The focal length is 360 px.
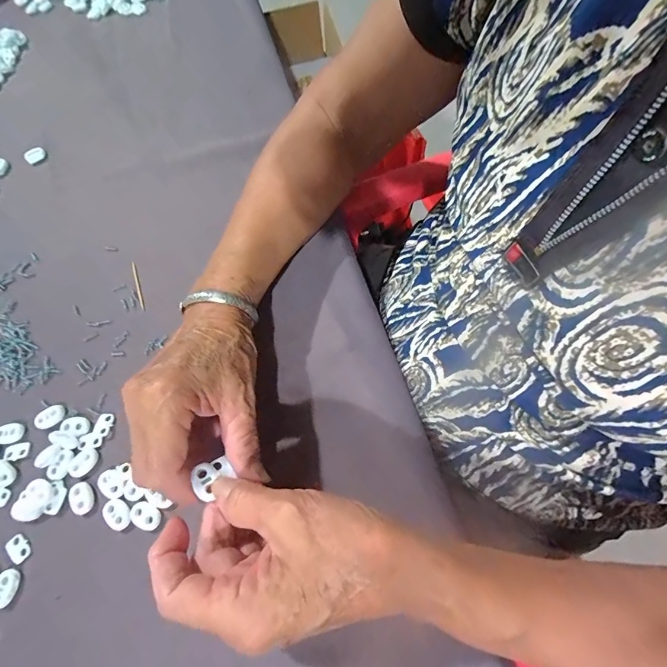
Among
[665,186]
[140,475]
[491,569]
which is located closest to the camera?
[665,186]

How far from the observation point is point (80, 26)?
0.529m

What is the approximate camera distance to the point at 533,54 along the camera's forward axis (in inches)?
7.14

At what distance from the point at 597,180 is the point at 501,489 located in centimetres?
22.4

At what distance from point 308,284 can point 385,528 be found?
0.691 ft

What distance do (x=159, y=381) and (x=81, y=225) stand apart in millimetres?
315

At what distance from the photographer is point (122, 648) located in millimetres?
527

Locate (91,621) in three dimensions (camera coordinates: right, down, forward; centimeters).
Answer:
(-36.0, 42.8, 52.7)

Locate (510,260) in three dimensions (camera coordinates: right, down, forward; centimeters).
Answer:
(10.2, -4.2, 20.8)

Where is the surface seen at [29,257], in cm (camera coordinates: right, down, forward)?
(-29.7, -7.4, 34.8)

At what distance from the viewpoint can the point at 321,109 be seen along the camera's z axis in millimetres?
295

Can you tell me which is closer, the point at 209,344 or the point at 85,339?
the point at 209,344

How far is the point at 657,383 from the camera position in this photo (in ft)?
0.525

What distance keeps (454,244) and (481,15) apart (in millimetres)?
130

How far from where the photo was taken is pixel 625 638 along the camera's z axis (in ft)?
0.527

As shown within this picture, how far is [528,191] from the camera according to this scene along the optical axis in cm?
19.2

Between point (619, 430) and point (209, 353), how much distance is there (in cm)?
23.0

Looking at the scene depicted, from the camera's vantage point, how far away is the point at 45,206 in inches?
15.57

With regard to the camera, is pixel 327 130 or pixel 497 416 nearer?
pixel 497 416

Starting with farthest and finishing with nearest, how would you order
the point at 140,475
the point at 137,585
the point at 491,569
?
1. the point at 137,585
2. the point at 140,475
3. the point at 491,569

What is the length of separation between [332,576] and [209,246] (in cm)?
47.2

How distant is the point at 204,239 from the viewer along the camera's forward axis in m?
0.514

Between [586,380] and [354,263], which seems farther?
[354,263]
